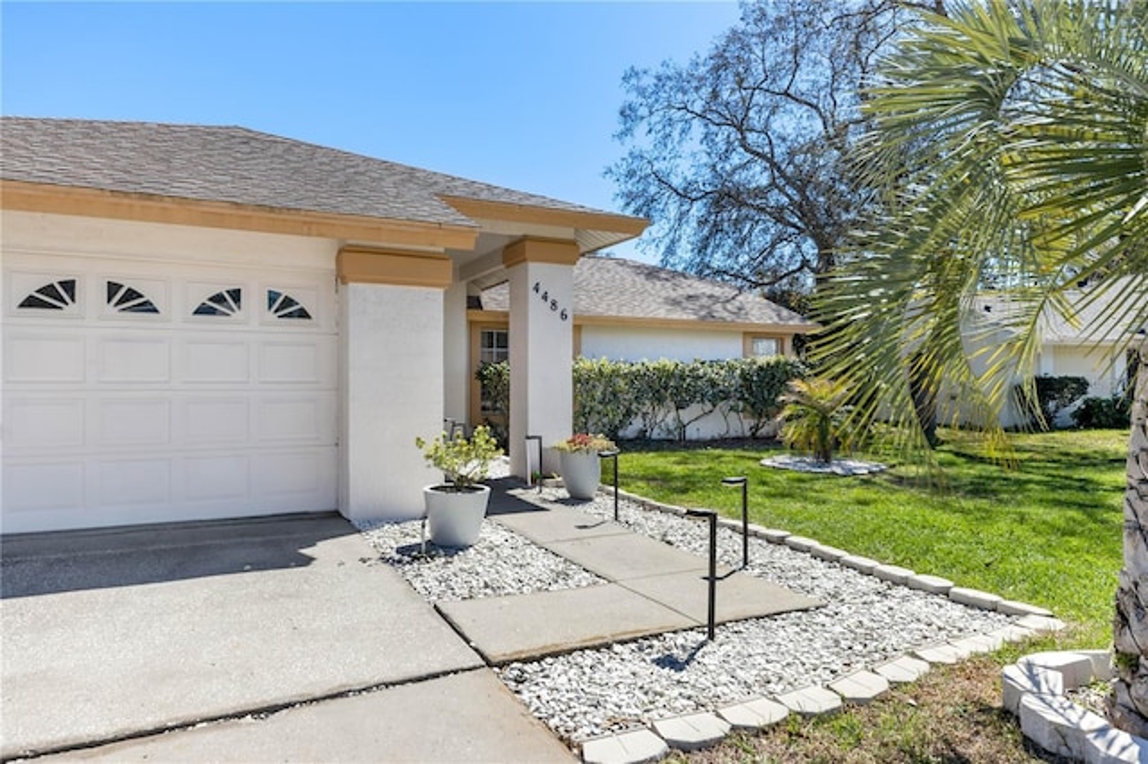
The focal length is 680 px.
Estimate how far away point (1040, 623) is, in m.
4.871
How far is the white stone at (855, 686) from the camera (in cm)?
384.2
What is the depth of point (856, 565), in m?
6.361
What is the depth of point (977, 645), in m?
4.504
